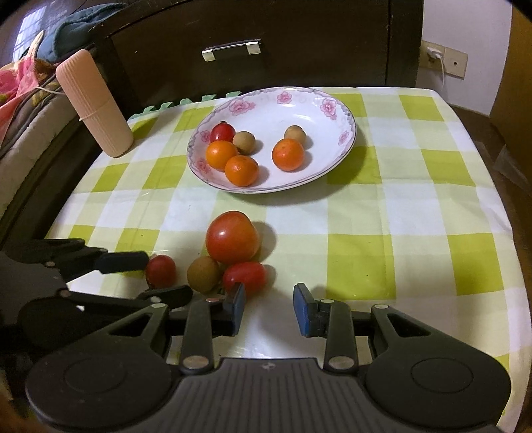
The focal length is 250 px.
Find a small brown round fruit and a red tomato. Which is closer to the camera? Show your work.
Small brown round fruit: at (244, 140), depth: about 25.7 cm
Red tomato: at (231, 239), depth: about 18.6 cm
Comparison: 18.6 < 25.7
Closer: red tomato
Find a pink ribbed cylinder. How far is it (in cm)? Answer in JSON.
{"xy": [117, 140], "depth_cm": 31.9}
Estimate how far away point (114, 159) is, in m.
0.34
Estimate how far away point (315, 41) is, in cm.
27.0
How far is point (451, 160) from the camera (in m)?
0.22
